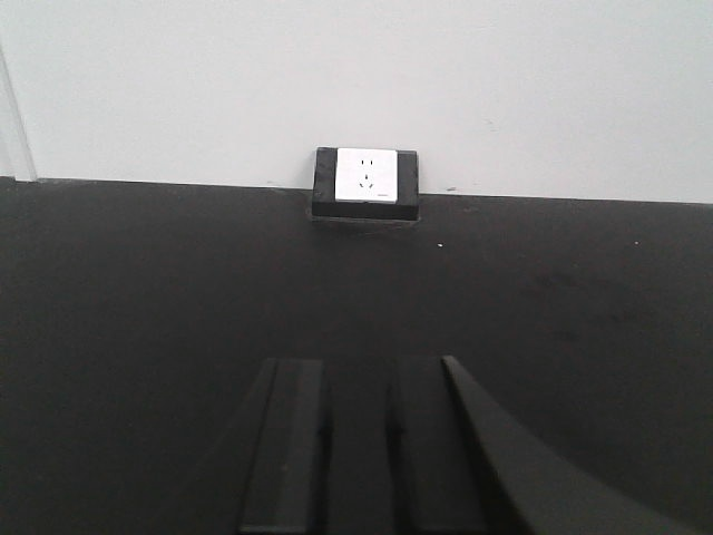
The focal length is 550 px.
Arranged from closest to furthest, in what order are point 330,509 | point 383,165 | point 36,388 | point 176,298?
point 330,509 < point 36,388 < point 176,298 < point 383,165

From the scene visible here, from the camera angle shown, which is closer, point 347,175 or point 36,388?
point 36,388

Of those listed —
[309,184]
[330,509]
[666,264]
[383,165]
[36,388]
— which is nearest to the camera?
[330,509]

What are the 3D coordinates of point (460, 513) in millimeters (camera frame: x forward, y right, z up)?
(75, 14, -36)

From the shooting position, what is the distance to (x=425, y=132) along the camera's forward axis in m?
0.792

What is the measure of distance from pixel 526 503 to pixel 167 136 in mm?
814

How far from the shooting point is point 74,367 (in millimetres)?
499

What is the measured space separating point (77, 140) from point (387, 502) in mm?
683

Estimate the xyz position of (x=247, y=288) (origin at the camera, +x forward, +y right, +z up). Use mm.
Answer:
(612, -120, -46)

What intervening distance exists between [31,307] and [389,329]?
36.9cm

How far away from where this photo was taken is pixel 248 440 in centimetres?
8.7

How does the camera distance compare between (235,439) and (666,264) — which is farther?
(666,264)

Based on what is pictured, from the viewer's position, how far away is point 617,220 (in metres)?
0.780

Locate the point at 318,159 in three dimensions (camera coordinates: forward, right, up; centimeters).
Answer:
(78.8, -5.4, 12.4)

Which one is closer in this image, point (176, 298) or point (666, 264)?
point (176, 298)

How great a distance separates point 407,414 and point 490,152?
0.754m

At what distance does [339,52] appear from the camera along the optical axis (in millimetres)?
738

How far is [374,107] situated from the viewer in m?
0.775

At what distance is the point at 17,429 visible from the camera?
1.436ft

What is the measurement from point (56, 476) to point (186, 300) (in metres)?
0.220

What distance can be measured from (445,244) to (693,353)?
29.3 centimetres

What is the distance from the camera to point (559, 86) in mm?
755

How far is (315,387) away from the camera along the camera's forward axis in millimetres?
102
